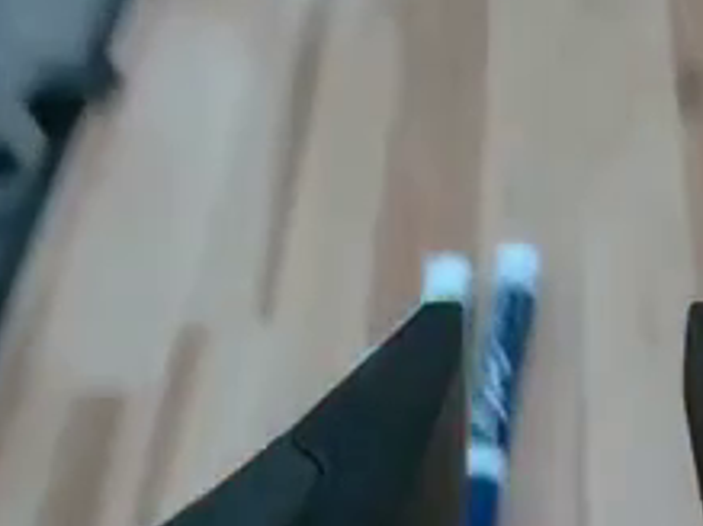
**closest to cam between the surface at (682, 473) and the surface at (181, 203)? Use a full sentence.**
Of the surface at (181, 203) and the surface at (682, 473), the one nearer the lens is the surface at (682, 473).

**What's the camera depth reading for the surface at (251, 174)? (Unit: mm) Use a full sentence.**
In camera coordinates, the surface at (251, 174) has a depth of 508 mm.

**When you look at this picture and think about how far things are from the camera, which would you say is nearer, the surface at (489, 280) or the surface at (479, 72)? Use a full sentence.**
Of the surface at (489, 280) and the surface at (479, 72), the one in front from the camera's view is the surface at (489, 280).

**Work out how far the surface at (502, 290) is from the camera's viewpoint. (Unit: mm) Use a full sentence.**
The surface at (502, 290) lies at roughly 390 mm from the camera.

